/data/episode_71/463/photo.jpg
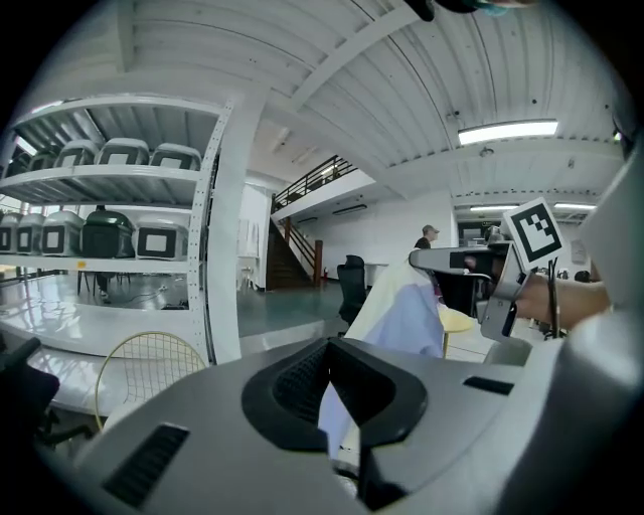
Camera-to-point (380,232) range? 4.05 meters
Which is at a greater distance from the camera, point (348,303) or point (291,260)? Point (291,260)
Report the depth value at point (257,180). 6.38 meters
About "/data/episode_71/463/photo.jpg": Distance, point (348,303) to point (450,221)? 3.02 meters
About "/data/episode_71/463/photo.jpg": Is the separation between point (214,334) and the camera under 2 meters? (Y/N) Y
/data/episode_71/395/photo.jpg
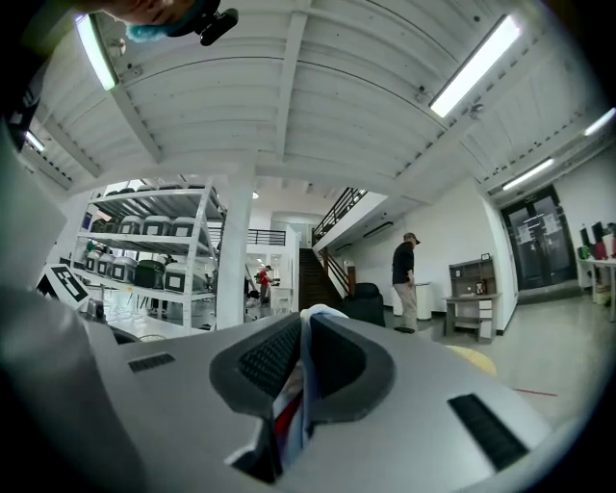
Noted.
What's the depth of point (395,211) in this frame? 3.49 meters
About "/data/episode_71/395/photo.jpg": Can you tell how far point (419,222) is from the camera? 3.02 meters
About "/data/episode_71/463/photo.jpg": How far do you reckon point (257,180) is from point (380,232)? 6.14 meters
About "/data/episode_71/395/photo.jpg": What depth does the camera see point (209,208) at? 1.27 meters
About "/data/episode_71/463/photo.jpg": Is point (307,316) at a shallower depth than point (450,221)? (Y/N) Y
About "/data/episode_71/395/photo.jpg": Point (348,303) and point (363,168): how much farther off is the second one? 0.67 meters
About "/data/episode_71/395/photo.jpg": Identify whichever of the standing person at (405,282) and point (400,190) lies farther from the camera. Point (400,190)
